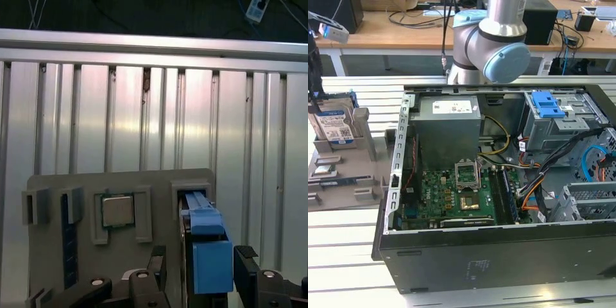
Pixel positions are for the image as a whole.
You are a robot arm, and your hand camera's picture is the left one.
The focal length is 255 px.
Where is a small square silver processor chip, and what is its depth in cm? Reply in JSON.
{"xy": [117, 211], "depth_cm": 27.1}
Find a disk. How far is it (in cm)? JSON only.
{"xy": [208, 257], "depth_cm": 13.1}
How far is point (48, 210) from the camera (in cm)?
27.5
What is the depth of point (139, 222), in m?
0.27
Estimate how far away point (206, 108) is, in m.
0.29
